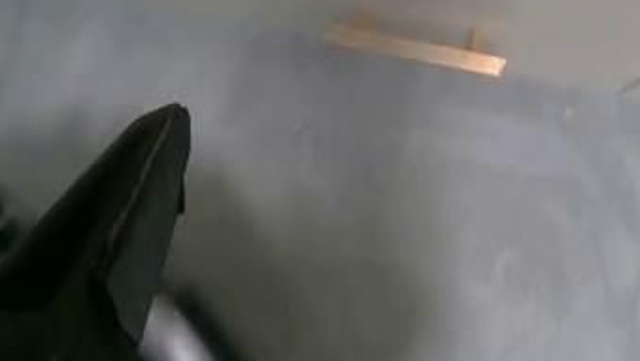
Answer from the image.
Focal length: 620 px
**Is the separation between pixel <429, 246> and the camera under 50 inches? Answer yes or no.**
yes

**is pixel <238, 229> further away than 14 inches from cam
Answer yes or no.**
yes

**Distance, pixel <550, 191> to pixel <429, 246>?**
~5.5 inches

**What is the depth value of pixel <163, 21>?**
About 27.7 inches.

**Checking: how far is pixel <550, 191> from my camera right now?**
I'd say 25.0 inches.

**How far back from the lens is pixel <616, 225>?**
It's about 24.6 inches away.

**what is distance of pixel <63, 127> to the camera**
Roughly 28.2 inches.

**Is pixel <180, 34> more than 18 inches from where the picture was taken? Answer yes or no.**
yes

